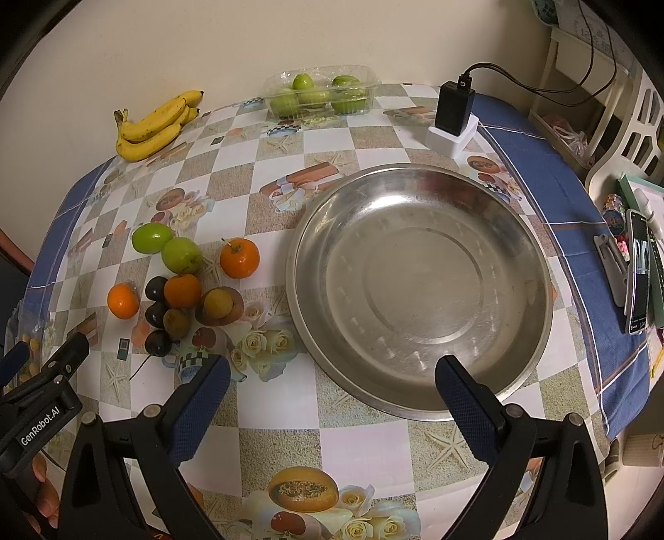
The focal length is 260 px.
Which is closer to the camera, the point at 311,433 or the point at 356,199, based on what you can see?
the point at 311,433

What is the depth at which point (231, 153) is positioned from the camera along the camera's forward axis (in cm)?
32.0

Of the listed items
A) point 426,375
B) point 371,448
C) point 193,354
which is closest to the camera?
point 371,448

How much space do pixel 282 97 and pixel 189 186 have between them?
198 millimetres

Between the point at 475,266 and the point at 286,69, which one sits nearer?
the point at 475,266

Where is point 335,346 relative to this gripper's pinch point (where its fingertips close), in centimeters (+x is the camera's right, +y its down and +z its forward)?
(0.2, 0.8, 5.7)

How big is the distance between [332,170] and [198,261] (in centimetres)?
18.3

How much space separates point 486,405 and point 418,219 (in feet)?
0.69

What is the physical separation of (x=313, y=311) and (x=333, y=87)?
0.33 meters

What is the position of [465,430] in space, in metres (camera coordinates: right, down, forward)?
(0.049, 0.052, 0.072)

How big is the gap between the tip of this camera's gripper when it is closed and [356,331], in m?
0.07

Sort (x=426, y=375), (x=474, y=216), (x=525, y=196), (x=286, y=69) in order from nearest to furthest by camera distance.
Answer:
1. (x=426, y=375)
2. (x=474, y=216)
3. (x=525, y=196)
4. (x=286, y=69)

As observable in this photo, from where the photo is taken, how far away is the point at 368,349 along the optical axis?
195mm

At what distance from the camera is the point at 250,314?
8.55 inches

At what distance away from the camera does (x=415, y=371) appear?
184mm

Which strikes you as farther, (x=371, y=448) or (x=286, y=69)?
(x=286, y=69)

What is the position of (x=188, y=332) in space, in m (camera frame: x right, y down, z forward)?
(-0.136, 0.045, 0.213)

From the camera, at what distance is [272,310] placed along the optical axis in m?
0.22

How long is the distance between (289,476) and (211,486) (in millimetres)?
74

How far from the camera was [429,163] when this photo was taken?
11.15 inches

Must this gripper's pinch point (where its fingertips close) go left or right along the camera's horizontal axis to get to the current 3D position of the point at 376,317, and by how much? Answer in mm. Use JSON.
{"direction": "right", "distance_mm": 36}

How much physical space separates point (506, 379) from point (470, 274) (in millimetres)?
104

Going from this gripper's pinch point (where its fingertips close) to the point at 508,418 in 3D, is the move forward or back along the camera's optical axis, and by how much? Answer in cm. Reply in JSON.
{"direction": "back", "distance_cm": 7.1}

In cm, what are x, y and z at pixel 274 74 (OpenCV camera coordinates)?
(-11.4, -42.9, 37.5)

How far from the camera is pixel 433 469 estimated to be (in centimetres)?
14.6

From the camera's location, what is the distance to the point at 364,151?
0.971ft

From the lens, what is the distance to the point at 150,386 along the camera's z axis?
0.19 m
